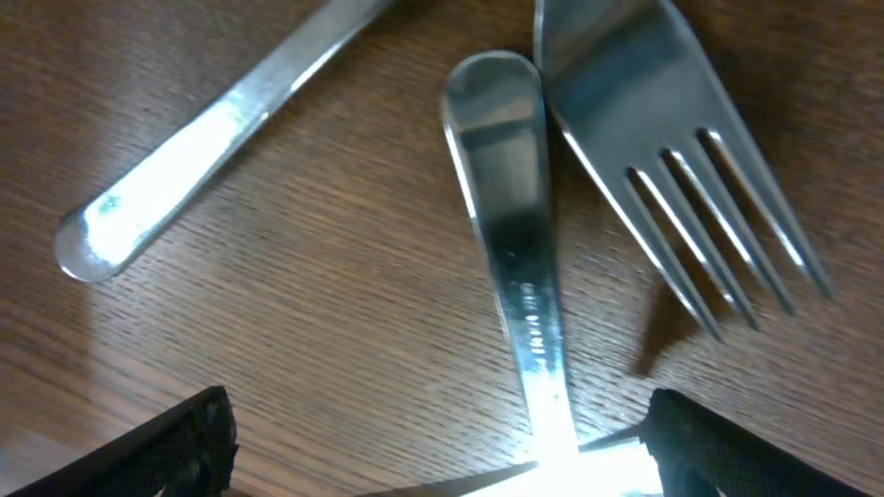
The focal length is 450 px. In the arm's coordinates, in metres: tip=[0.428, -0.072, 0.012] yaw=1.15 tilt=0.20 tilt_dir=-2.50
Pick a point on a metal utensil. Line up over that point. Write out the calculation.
Metal utensil: pixel (108, 229)
Where the gripper would land: (451, 359)
Error right in the picture ≈ -0.094 m
Error up in the picture ≈ 0.029 m
Picture right, in the arm's axes = (cos(yaw), sin(yaw)) = (cos(1.15), sin(1.15)) = (0.408, 0.913)
Picture up, in the arm's axes = (-sin(yaw), cos(yaw)) = (-0.913, 0.408)
Move = error right × picture right + error up × picture up = -0.094 × (0.408, 0.913) + 0.029 × (-0.913, 0.408) = (-0.065, -0.074) m
Goal = tip + move = (0.428, -0.072) + (-0.065, -0.074) = (0.363, -0.146) m
Length of the move = √((-0.065)² + (-0.074)²) = 0.098 m
Lined up to begin with (within 0.02 m)? 0.098 ≥ 0.02, so no
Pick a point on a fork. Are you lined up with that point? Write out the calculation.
Fork: pixel (640, 104)
Where the gripper would land: (451, 359)
Error right in the picture ≈ 0.035 m
Error up in the picture ≈ 0.063 m
Picture right, in the arm's axes = (cos(yaw), sin(yaw)) = (cos(1.15), sin(1.15)) = (0.408, 0.913)
Picture up, in the arm's axes = (-sin(yaw), cos(yaw)) = (-0.913, 0.408)
Move = error right × picture right + error up × picture up = 0.035 × (0.408, 0.913) + 0.063 × (-0.913, 0.408) = (-0.043, 0.058) m
Goal = tip + move = (0.428, -0.072) + (-0.043, 0.058) = (0.385, -0.014) m
Length of the move = √((-0.043)² + 0.058²) = 0.072 m
Lined up (within 0.02 m)? 0.072 ≥ 0.02, so no
